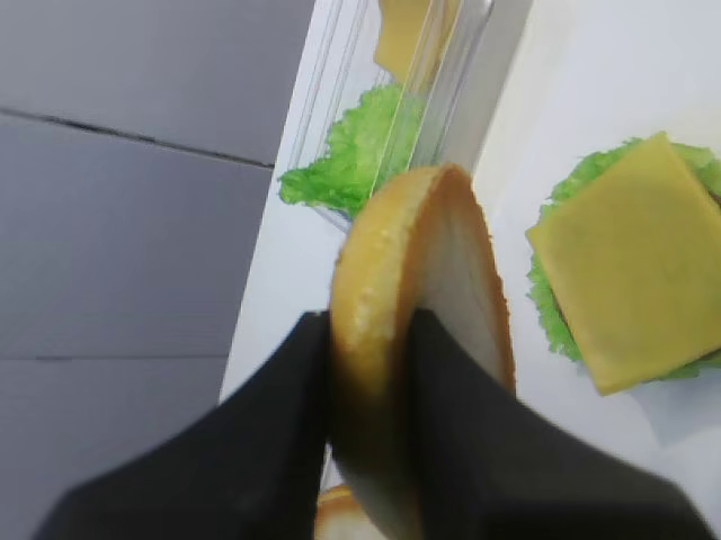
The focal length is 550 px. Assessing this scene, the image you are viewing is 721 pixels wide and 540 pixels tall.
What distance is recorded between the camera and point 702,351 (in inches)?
8.66

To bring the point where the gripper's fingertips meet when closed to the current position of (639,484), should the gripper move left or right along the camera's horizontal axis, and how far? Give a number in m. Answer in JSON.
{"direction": "right", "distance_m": 0.027}

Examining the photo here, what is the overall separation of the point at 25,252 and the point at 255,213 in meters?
0.359

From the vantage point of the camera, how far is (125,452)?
3.466ft

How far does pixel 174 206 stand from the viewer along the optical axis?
3.015ft

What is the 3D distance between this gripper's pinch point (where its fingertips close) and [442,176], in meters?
0.051

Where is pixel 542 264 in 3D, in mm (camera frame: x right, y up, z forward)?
(94, -10, 287)

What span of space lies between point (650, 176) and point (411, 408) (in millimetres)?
190

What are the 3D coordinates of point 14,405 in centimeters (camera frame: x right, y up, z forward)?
(-58.5, -27.0, 93.4)

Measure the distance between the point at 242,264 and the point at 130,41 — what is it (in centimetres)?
41.4

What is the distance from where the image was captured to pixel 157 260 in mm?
941

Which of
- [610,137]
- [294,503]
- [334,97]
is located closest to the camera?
[294,503]

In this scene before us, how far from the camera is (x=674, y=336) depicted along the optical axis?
22.8 centimetres

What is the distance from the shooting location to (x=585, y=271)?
265 mm

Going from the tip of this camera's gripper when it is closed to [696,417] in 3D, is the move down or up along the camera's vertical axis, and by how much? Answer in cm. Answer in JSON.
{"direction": "down", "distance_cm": 5.3}

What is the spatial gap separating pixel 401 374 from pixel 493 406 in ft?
0.096

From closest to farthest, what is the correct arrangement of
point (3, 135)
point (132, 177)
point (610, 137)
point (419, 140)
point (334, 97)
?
point (610, 137) → point (419, 140) → point (334, 97) → point (3, 135) → point (132, 177)

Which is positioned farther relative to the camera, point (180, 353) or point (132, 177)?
point (180, 353)

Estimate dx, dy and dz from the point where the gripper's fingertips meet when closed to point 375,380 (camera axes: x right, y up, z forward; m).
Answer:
(0.002, 0.003, -0.020)

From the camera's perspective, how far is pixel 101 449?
3.382 feet

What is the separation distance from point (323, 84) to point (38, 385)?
751 millimetres

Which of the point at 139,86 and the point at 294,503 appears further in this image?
the point at 139,86

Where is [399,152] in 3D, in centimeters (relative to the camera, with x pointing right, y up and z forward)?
(2.7, 6.7, 39.9)

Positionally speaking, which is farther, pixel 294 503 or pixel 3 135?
pixel 3 135

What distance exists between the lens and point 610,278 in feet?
0.834

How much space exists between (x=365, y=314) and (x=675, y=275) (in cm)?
18.1

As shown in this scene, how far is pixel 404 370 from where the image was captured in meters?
0.106
